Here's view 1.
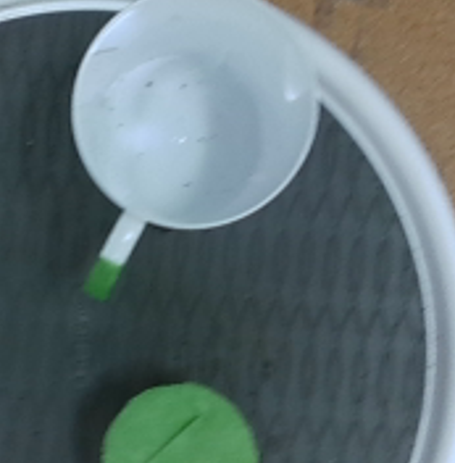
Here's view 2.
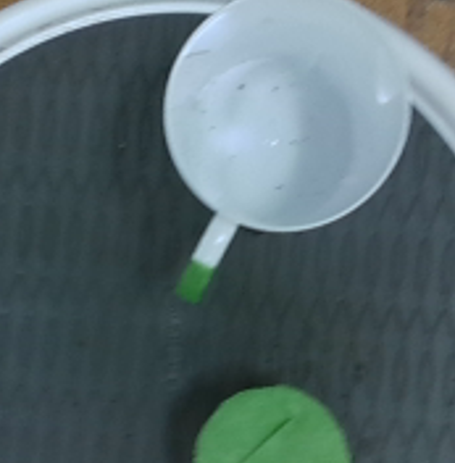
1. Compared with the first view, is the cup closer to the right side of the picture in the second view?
yes
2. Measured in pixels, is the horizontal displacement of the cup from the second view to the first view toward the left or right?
left
